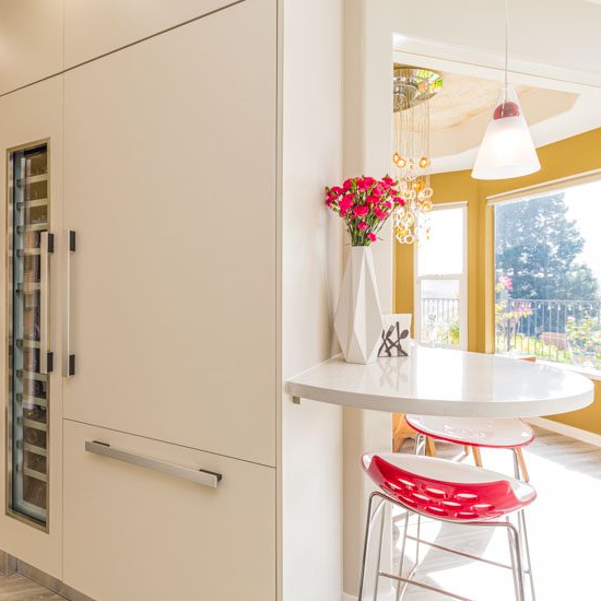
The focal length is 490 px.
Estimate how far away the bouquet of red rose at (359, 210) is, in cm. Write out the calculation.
Endpoints: (325, 203), (404, 203)
Real size ≈ 27.6 cm
Size in pixels = 404 - 325 = 79 px
Depth = focal length * real size / size in pixels = 490 * 27.6 / 79 = 171.2 cm
